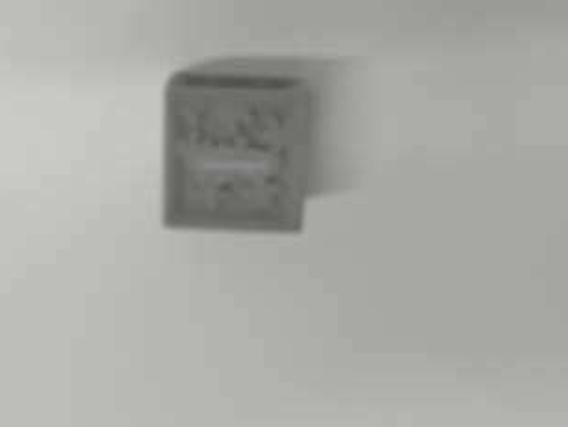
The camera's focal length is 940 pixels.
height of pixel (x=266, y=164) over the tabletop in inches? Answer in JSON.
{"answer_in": 2.0}
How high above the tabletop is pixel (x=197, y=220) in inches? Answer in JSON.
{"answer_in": 2.0}
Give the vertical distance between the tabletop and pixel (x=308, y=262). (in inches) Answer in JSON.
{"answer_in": 0.0}
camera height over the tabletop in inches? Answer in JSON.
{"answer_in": 16.0}
